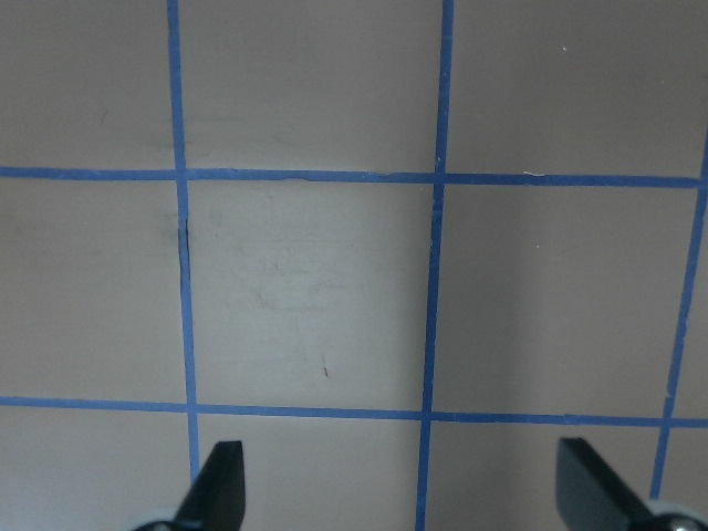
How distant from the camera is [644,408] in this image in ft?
1.675

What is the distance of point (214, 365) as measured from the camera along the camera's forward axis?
20.26 inches

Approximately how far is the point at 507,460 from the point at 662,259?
25.0 cm

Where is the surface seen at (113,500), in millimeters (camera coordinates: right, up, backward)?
(-265, -254, -550)

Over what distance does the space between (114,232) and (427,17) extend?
35.0cm

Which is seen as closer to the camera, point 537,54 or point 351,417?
point 537,54

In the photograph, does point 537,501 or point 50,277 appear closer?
point 50,277

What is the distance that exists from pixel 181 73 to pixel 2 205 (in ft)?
0.713

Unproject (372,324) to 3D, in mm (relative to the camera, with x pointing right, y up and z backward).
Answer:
(13, -59, -501)

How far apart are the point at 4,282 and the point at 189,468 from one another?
0.264m

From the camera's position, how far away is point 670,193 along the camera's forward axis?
1.535ft

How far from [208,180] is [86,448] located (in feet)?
1.033

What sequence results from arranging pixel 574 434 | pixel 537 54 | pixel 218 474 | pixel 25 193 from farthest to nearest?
pixel 574 434
pixel 25 193
pixel 537 54
pixel 218 474

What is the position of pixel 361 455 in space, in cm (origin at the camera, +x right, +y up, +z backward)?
(0.2, -19.7, -53.0)

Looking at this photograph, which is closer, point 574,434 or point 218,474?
point 218,474

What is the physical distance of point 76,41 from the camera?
456 millimetres

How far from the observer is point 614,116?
0.456m

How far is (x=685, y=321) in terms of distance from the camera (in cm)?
49.1

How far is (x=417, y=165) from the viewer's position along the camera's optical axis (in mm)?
470

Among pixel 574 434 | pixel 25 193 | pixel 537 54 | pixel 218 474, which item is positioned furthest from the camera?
pixel 574 434

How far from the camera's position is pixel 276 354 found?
20.10 inches

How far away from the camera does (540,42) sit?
445mm

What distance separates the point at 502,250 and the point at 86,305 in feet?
1.343
